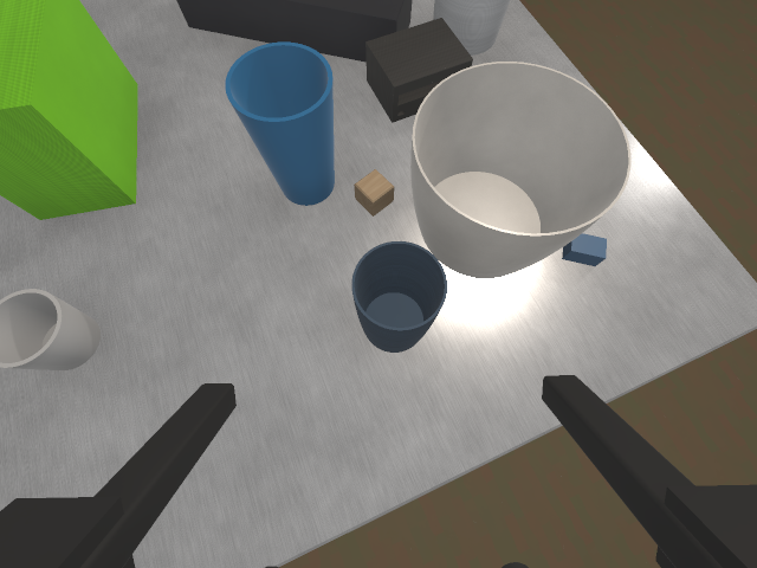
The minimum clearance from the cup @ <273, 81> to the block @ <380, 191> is 0.02 meters.
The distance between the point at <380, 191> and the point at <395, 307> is 0.09 meters.
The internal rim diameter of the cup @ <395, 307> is 0.05 meters.
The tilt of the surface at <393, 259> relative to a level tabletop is 89°.
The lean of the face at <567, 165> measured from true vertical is 9°.
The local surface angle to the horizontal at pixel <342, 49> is 90°.
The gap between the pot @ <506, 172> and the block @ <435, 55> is 0.07 meters.
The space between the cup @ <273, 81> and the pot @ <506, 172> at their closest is 0.05 meters.
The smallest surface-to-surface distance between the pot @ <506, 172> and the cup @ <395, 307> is 0.02 meters.
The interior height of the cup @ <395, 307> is 0.08 meters.
